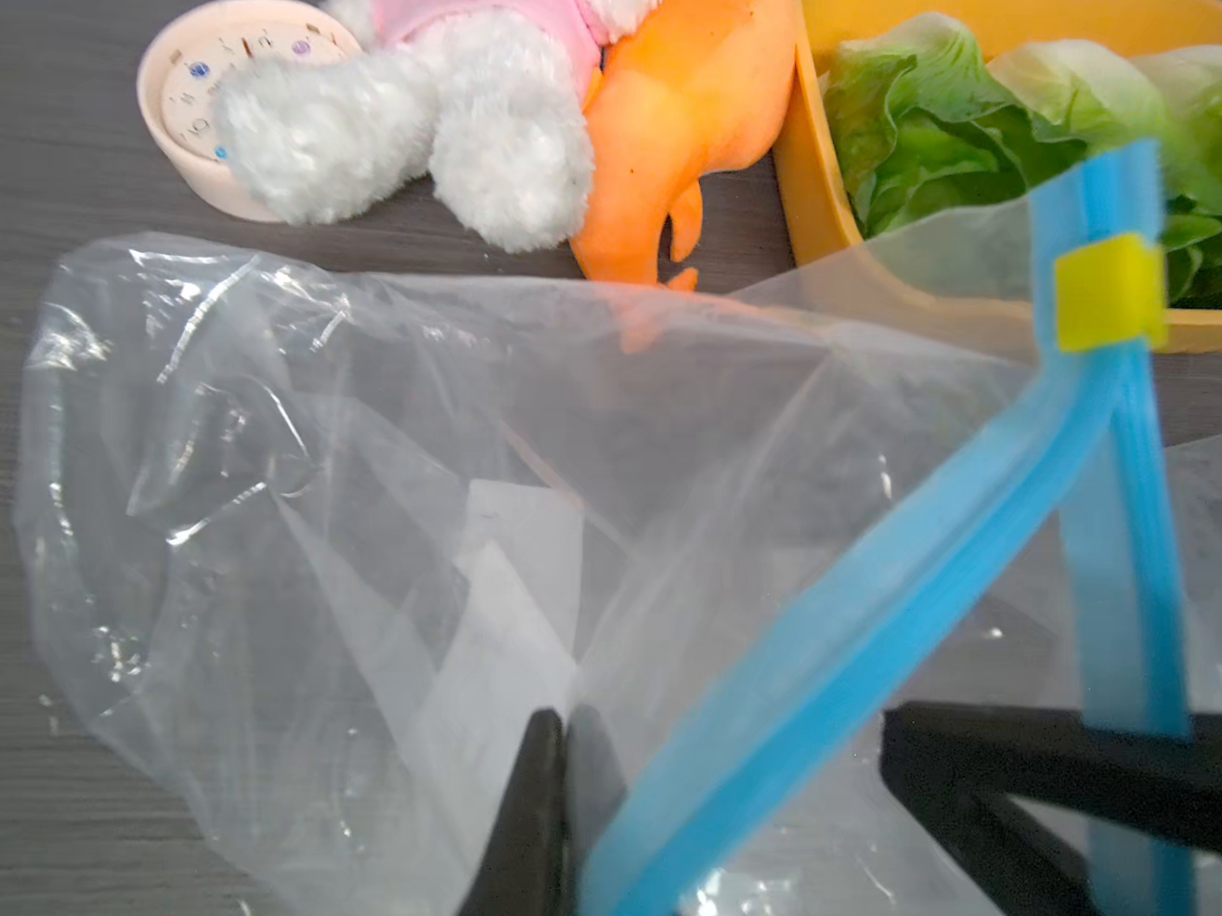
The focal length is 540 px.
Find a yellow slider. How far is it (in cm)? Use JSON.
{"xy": [1108, 290], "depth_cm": 9.1}
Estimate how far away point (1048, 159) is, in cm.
25.4
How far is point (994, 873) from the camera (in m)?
0.10
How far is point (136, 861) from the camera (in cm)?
22.1
